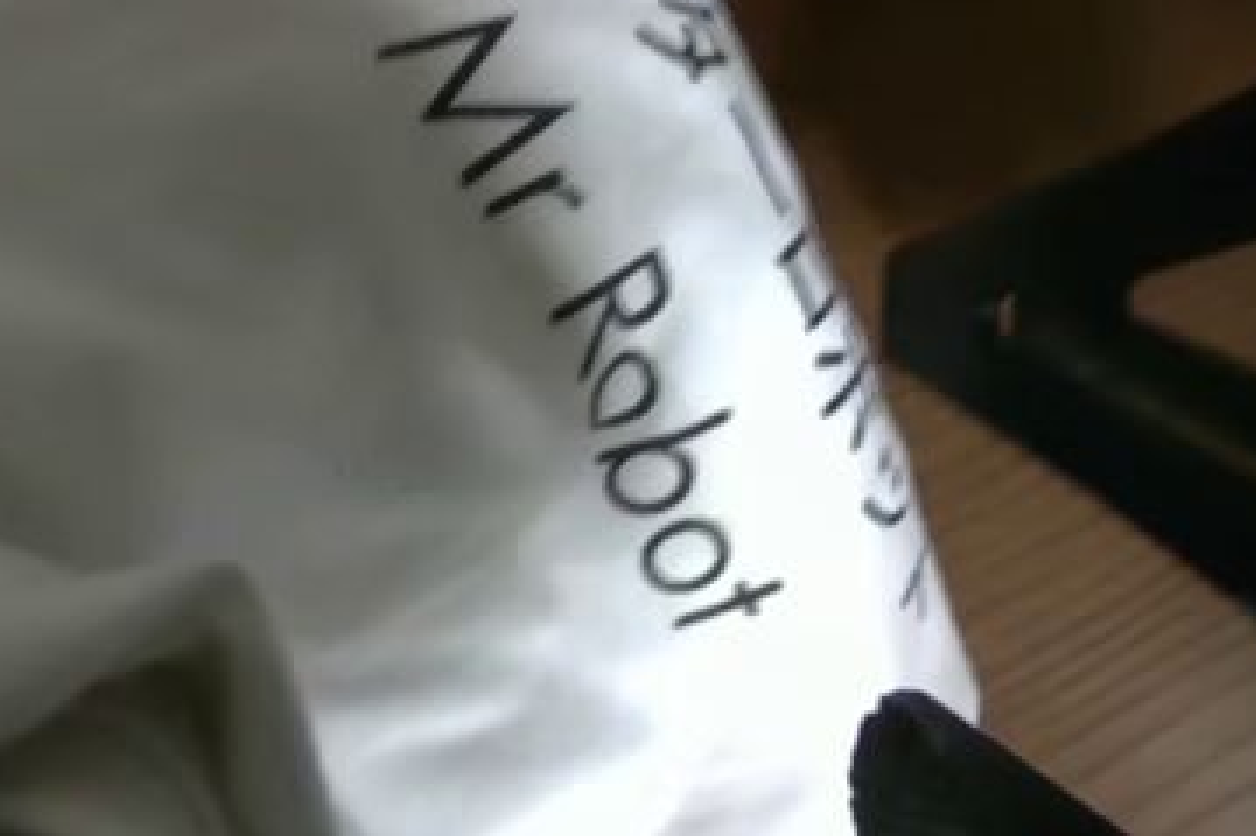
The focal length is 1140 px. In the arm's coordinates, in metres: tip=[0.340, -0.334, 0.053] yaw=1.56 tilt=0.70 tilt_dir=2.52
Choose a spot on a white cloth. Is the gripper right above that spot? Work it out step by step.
White cloth: pixel (141, 243)
Spot straight below the gripper: (365, 674)
Offset right in the image ≈ -0.026 m
Offset up in the image ≈ 0.049 m
Image right, in the arm's axes = (cos(yaw), sin(yaw)) = (cos(1.56), sin(1.56)) = (0.011, 1.000)
Image up, in the arm's axes = (-sin(yaw), cos(yaw)) = (-1.000, 0.011)
Move = offset right × image right + offset up × image up = -0.026 × (0.011, 1.000) + 0.049 × (-1.000, 0.011) = (-0.049, -0.025) m
Target = tip + move = (0.340, -0.334) + (-0.049, -0.025) = (0.291, -0.359) m
Distance to move = √((-0.049)² + (-0.025)²) = 0.055 m
Lined up (within 0.02 m)? 0.055 ≥ 0.02, so no
